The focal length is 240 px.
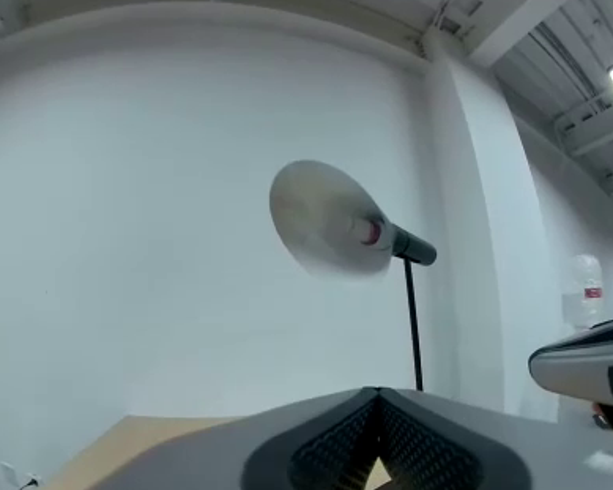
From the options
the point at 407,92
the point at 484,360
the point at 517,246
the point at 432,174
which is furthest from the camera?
the point at 407,92

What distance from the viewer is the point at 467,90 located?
1.070 meters

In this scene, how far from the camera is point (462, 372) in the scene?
0.800m

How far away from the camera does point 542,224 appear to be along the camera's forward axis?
34.66 inches

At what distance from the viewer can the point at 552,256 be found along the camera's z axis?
1245mm

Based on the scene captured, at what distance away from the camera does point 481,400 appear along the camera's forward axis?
67.1 centimetres

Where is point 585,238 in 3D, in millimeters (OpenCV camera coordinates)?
(2974, -166, 1464)

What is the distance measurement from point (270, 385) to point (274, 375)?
0.117 feet

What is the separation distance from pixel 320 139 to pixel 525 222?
1.071m

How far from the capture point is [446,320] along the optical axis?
892 mm

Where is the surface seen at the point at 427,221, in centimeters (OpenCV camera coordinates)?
(56.0, -12.2, 101.5)

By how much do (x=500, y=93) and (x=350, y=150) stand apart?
132.4 cm

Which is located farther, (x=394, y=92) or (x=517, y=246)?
(x=394, y=92)

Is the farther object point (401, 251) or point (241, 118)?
point (241, 118)

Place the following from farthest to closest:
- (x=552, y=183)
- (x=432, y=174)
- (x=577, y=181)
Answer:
(x=577, y=181) → (x=552, y=183) → (x=432, y=174)

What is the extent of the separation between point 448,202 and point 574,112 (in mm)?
2781

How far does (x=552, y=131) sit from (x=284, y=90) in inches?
119.77

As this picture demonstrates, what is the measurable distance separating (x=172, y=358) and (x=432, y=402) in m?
0.852

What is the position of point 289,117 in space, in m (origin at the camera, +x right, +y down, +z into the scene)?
(-0.096, -0.564, 1.031)

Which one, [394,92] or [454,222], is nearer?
[454,222]

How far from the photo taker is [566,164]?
174.9 cm

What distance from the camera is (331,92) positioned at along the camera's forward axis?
1.127 meters

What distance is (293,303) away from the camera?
2.683ft
